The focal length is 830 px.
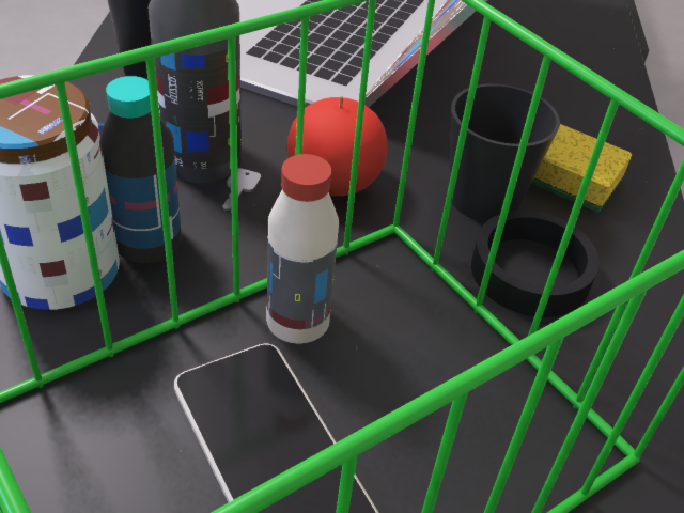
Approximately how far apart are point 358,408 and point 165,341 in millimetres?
142

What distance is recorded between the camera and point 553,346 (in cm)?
31.8

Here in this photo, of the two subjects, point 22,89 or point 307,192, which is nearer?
point 22,89

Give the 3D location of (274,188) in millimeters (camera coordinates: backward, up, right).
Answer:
(-698, 57, -57)

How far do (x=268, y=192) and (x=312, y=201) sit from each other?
0.647 feet

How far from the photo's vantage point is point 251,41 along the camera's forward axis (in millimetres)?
845

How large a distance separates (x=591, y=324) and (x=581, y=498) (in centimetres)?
15.4

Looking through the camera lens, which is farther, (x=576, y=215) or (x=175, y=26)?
(x=175, y=26)

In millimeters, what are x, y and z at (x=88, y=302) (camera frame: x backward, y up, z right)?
(-591, -33, -181)

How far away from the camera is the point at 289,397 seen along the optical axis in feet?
1.76

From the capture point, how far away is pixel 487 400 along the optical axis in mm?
556

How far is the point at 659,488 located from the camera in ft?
1.70

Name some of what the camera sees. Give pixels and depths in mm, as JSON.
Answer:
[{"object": "key", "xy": [245, 184], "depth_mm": 695}, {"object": "cup", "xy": [494, 158], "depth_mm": 631}, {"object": "bottle", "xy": [138, 173], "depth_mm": 565}, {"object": "jar", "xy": [43, 193], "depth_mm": 508}]

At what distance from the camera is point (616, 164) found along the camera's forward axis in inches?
27.82

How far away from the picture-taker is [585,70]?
446mm

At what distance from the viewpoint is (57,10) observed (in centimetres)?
223.7

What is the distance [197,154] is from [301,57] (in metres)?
0.21

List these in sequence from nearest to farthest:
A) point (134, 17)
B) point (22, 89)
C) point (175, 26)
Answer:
1. point (22, 89)
2. point (175, 26)
3. point (134, 17)
